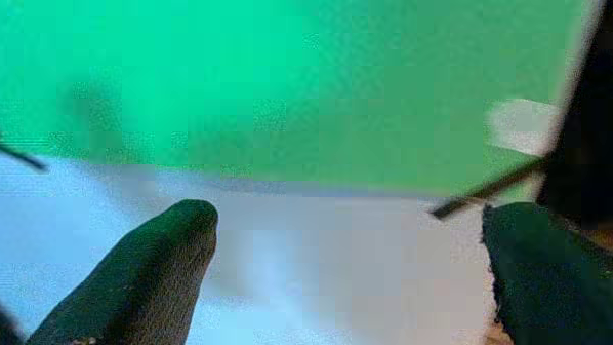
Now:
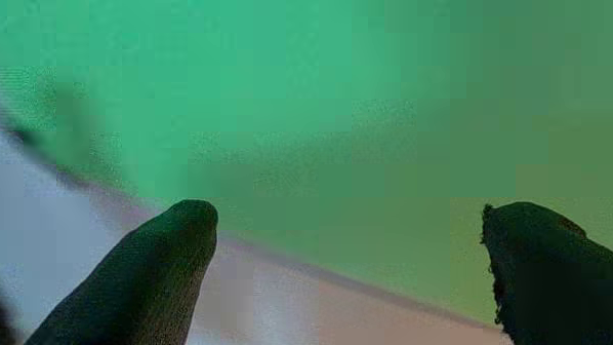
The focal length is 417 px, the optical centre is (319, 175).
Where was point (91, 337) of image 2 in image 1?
on the gripper
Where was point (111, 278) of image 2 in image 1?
on the gripper
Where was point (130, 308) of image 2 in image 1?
on the gripper
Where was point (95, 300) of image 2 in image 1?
on the gripper
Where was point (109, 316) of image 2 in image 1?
on the gripper
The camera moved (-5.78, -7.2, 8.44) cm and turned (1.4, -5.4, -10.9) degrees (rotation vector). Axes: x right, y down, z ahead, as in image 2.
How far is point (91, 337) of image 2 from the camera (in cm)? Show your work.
Match in image 1: it moves with the camera, so can't triangulate
Depth by eye ≈ 5.8 cm
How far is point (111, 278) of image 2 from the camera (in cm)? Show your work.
Match in image 1: it moves with the camera, so can't triangulate
Depth by eye ≈ 7.0 cm
